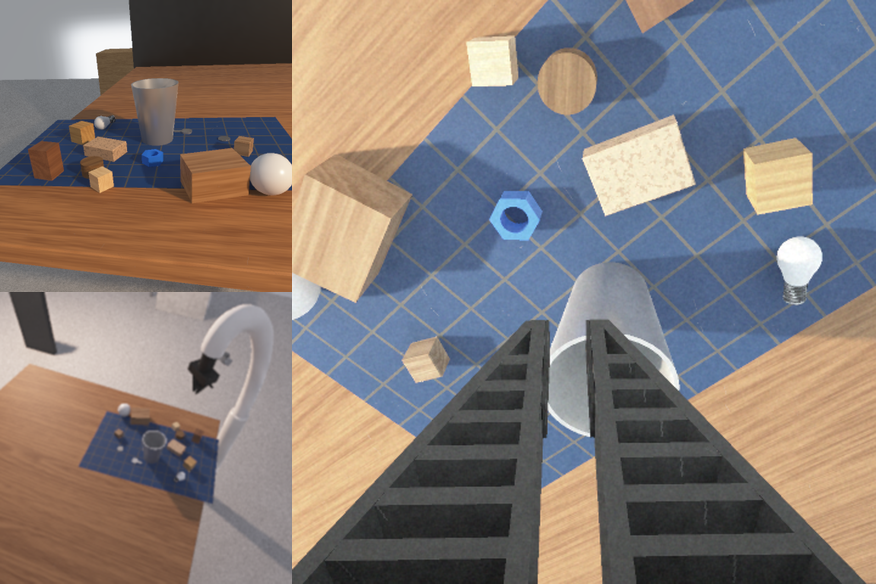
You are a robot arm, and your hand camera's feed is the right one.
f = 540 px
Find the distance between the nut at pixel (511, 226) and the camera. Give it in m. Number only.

0.403

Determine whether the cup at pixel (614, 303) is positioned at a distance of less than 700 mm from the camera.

yes

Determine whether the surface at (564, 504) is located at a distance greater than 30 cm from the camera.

yes

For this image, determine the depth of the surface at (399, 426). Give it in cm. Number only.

53.1

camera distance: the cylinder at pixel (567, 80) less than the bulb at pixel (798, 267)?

yes

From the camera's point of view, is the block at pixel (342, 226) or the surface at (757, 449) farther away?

surface at (757, 449)

